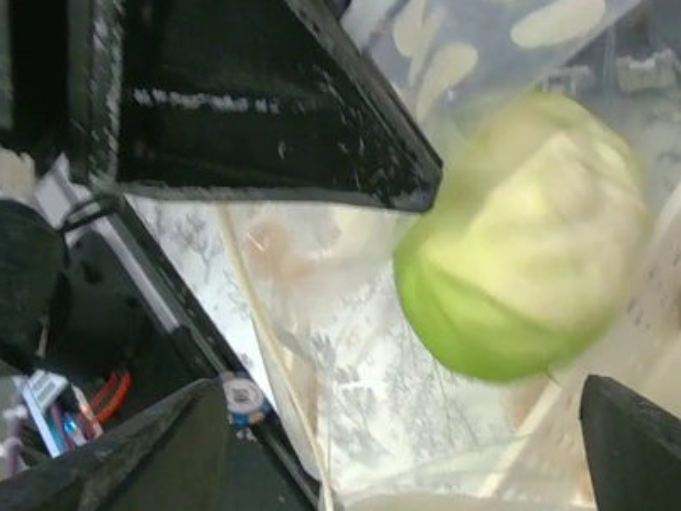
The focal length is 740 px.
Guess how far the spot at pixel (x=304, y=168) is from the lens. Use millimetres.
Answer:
approx. 182 millimeters
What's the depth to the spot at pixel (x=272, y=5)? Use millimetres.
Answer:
approx. 161 millimeters
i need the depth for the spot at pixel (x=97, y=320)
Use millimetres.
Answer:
approx. 468 millimeters
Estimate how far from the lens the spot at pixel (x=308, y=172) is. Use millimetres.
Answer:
approx. 182 millimeters
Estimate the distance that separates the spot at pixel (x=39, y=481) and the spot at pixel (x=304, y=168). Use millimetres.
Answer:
approx. 105 millimeters
